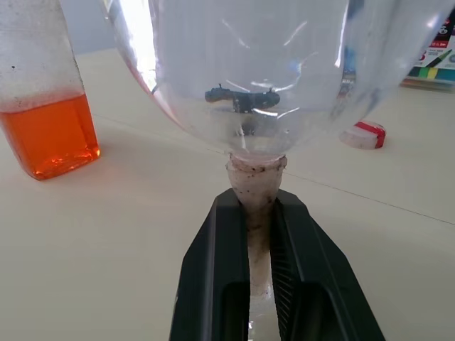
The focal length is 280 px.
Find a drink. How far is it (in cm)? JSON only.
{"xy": [51, 136], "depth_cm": 20.2}
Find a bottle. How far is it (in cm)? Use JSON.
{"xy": [45, 110], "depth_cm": 19.3}
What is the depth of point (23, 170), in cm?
22.8
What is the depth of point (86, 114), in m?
0.216
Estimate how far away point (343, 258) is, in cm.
6.5
